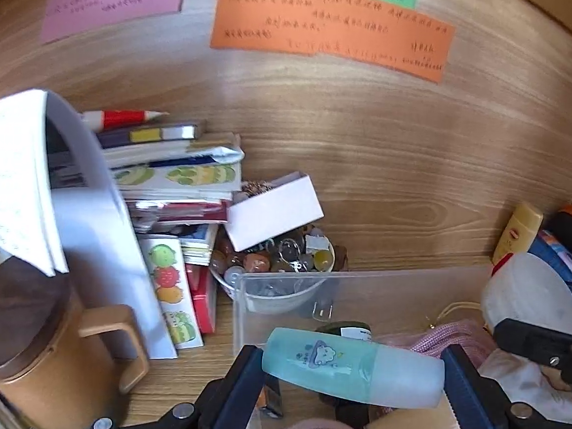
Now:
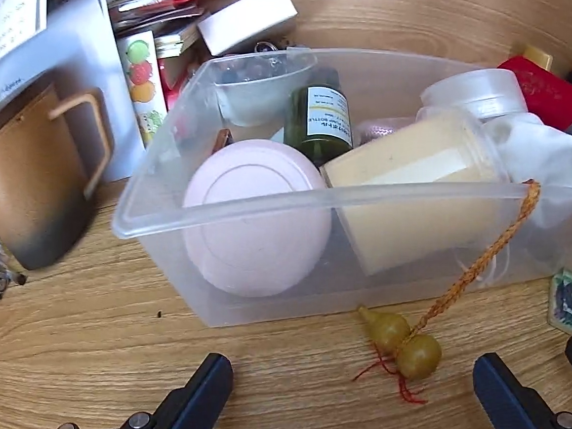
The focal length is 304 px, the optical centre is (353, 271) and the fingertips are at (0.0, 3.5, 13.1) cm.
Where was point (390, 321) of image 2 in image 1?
out of view
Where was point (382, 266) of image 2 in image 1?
out of view
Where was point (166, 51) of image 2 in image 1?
[193, 257]
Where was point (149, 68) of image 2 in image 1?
[176, 275]
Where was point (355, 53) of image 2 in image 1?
[379, 277]
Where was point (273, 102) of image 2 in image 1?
[296, 306]
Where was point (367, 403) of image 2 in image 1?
out of view
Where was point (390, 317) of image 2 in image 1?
out of view
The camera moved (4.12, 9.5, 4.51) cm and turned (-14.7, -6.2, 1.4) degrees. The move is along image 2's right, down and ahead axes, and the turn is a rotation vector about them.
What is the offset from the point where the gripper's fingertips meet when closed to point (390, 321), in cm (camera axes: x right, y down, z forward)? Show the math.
Same point in image 1: out of view, so can't triangulate
Depth: about 12.2 cm
Right of the camera = (x - centre x) * depth / focal length = (390 - 353) * 12.2 / 304 = 1.5 cm
Down from the camera = (y - centre y) * depth / focal length = (321 - 271) * 12.2 / 304 = 2.0 cm
Offset = (right, down, depth) - fingertips = (1.5, 2.0, 12.2) - (0.0, 3.5, 13.1) = (1.5, -1.5, -0.9) cm
Between the fingers? maybe
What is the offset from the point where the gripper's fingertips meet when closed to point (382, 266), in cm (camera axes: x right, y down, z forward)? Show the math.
Same point in image 1: out of view, so can't triangulate
Depth: about 11.2 cm
Right of the camera = (x - centre x) * depth / focal length = (382 - 353) * 11.2 / 304 = 1.1 cm
Down from the camera = (y - centre y) * depth / focal length = (266 - 271) * 11.2 / 304 = -0.2 cm
Offset = (right, down, depth) - fingertips = (1.1, -0.2, 11.2) - (0.0, 3.5, 13.1) = (1.1, -3.7, -1.9) cm
Between the fingers? no
